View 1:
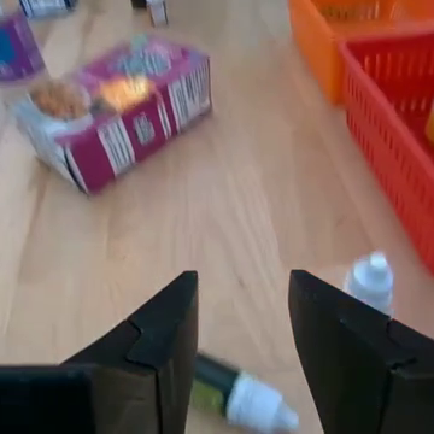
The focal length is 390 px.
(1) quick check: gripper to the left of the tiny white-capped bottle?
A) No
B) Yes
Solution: B
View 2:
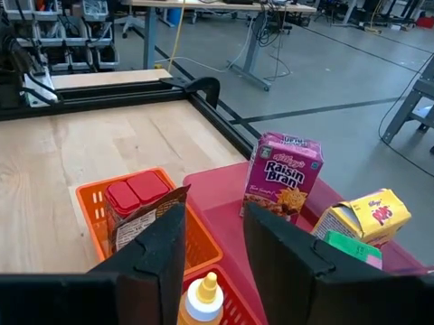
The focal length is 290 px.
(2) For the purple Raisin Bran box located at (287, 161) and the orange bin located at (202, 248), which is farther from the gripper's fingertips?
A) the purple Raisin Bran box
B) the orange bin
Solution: A
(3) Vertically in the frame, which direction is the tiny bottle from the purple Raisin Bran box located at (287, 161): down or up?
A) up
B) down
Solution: B
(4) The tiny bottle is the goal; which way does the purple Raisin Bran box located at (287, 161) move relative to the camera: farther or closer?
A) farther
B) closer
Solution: B
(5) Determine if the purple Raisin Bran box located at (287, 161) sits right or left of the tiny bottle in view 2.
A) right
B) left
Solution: A
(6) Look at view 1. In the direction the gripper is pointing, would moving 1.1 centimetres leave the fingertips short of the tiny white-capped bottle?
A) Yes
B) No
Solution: A
